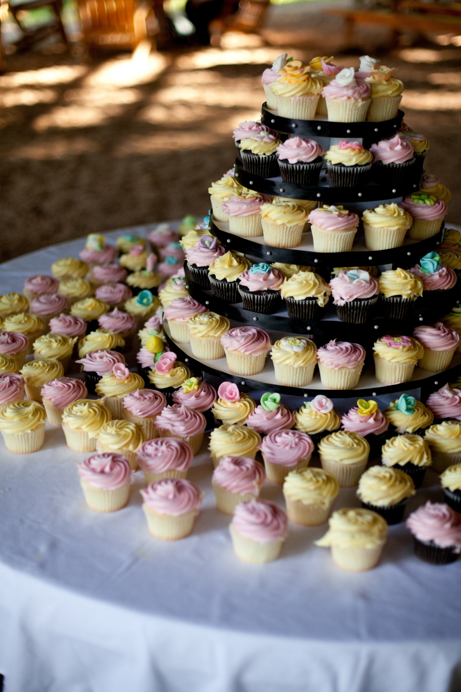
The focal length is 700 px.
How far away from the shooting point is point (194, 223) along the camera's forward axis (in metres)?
4.11

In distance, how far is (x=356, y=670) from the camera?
1.66 m

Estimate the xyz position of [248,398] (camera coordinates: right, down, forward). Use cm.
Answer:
(6, 18, 241)

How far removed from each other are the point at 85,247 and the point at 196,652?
267 centimetres

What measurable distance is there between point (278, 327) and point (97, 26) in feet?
33.4

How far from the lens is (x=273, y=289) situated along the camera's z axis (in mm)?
2369

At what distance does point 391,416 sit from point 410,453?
0.73ft

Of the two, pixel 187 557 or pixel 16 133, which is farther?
pixel 16 133

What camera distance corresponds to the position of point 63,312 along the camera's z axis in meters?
3.29

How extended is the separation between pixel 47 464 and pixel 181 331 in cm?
69

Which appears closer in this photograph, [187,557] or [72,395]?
[187,557]

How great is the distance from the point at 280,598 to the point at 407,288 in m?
1.07

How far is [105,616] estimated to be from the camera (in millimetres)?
1769

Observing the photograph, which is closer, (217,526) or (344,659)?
(344,659)

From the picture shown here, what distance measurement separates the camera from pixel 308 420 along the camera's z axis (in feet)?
7.45

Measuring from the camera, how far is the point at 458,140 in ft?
27.0

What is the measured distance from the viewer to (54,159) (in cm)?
777

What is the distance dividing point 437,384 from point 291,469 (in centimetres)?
63

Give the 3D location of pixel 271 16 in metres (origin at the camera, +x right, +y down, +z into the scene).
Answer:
(0.85, -6.76, 14.32)

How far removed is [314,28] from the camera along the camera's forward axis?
13.6 m

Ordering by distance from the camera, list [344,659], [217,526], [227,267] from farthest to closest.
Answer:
[227,267]
[217,526]
[344,659]

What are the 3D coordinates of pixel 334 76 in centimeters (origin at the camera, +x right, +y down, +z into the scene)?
(36, -92, 238)

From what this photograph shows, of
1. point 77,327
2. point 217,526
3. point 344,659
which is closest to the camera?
point 344,659
